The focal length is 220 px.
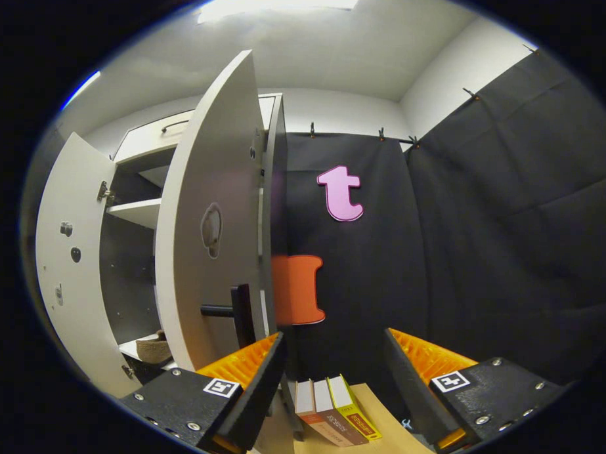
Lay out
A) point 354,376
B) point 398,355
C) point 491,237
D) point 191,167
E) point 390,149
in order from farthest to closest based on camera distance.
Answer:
point 390,149 → point 354,376 → point 491,237 → point 191,167 → point 398,355

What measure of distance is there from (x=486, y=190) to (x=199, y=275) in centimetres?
72.5

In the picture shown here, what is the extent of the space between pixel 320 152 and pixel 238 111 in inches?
27.85

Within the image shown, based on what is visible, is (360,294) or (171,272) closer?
(171,272)

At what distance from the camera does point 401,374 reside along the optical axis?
81 millimetres

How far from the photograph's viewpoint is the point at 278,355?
0.389 feet

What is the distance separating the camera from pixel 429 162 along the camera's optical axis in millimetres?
735

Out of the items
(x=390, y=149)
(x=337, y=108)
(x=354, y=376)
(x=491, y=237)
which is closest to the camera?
(x=491, y=237)

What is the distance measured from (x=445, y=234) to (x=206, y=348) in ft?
2.60

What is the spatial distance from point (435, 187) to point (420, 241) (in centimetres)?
26.0

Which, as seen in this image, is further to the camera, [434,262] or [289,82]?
[289,82]

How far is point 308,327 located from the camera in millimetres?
695

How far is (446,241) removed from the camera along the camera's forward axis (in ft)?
2.05

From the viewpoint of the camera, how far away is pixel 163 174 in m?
0.56

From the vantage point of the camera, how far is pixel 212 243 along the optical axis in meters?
0.17

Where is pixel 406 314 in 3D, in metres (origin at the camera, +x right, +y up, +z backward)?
(0.373, -0.370, -0.644)

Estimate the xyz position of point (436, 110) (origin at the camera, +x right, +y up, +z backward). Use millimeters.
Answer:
(884, 949, -1025)

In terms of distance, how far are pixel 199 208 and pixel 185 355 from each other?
0.394ft

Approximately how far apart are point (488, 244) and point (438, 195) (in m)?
0.31

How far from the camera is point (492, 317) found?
36.6 cm

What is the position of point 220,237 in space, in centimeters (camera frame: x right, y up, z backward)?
(-8.1, -1.1, -19.6)

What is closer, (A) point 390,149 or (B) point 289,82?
(A) point 390,149

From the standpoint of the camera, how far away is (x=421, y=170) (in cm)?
79.1
